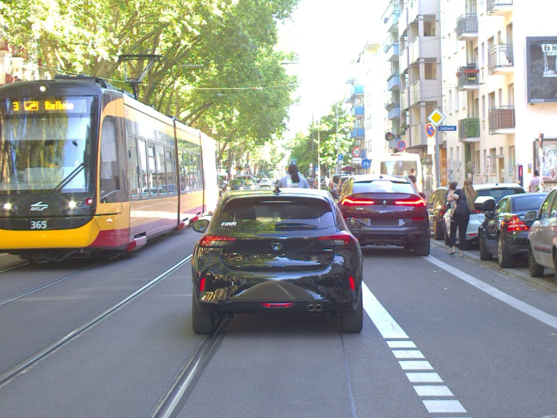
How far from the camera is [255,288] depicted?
40.3 ft

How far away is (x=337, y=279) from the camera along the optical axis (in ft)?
40.5

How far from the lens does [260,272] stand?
12.2m

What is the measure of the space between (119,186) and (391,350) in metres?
13.1

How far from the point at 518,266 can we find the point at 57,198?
8.35m

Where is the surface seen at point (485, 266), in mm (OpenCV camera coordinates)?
(3759, 1042, 23768)

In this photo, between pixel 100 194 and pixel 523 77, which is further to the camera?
pixel 523 77

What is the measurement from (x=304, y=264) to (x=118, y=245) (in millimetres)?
12854

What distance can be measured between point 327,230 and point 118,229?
12.2 meters

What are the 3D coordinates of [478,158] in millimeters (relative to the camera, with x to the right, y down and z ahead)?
(11376, -2853, 74322)

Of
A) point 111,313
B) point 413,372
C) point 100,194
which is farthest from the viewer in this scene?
point 100,194

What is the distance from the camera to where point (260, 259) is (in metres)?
12.4

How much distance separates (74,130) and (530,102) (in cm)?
3547

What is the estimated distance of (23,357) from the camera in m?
11.8

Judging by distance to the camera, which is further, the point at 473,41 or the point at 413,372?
the point at 473,41

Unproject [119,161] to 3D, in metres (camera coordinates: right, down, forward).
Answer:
(-3.00, -0.90, 24.82)

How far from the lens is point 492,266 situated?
945 inches

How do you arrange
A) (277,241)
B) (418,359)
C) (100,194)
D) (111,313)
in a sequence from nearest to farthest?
(418,359)
(277,241)
(111,313)
(100,194)

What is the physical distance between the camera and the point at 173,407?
9007 mm

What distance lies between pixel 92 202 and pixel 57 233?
2.75 feet

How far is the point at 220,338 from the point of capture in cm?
1282

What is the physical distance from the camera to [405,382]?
397 inches

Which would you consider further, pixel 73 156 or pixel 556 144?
pixel 556 144
